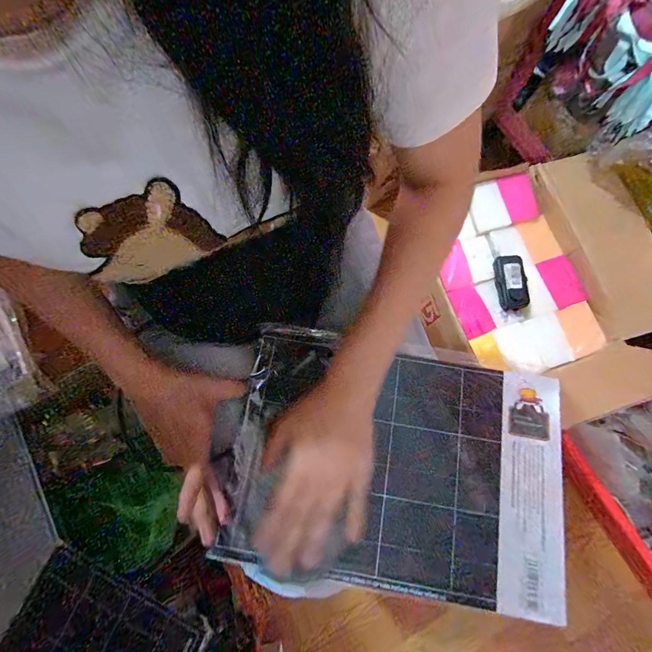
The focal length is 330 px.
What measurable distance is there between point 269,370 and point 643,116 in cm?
67.6

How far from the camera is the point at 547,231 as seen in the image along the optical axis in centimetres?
68.8

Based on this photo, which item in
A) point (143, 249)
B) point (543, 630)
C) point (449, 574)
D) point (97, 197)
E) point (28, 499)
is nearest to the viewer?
point (97, 197)

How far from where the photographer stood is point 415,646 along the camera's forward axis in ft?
2.292

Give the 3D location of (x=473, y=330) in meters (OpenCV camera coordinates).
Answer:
(0.279, 0.009, 0.631)

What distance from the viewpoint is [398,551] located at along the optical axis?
0.973 feet

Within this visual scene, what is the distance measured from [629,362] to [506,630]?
0.582 m

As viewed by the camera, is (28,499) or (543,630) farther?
(543,630)

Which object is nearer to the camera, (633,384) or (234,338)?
(234,338)

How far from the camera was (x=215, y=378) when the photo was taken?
1.128 ft

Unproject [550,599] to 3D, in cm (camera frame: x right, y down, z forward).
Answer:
(19.1, 23.2, 28.3)

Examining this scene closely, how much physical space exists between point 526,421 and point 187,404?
1.092ft

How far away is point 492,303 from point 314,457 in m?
0.523

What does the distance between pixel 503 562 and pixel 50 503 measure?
582 mm

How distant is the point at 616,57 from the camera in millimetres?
500

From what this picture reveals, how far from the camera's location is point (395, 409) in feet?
1.077

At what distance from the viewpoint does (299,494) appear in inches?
11.16

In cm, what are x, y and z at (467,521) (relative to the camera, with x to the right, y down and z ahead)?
(12.9, 17.8, 30.5)

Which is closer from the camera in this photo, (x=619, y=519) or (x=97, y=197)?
(x=97, y=197)

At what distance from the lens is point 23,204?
0.584 ft

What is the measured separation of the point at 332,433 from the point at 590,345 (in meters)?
0.600

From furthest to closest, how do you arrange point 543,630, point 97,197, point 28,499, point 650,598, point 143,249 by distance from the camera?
point 543,630, point 650,598, point 28,499, point 143,249, point 97,197

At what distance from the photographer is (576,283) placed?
26.00 inches
